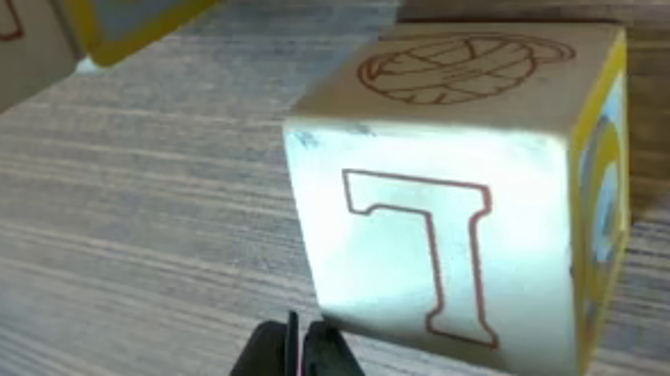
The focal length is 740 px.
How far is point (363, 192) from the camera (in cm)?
7.6
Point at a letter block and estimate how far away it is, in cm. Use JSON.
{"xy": [454, 142], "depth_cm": 6.9}
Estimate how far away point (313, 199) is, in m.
0.081
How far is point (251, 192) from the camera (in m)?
0.132
